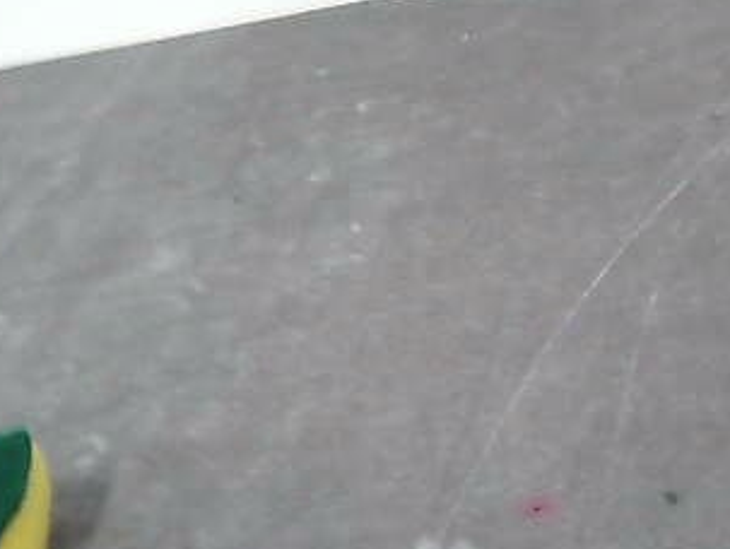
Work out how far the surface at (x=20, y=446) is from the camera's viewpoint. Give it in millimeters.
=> Depth: 327 millimeters.
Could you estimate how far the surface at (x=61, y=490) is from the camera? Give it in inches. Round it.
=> 14 inches.
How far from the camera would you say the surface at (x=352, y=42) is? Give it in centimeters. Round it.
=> Looks like 71 centimeters.
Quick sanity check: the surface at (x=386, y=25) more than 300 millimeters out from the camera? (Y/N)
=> Y
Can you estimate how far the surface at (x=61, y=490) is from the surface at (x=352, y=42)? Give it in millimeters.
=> Roughly 419 millimeters in a straight line.
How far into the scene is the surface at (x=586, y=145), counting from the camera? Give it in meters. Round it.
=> It's roughly 0.50 meters from the lens.
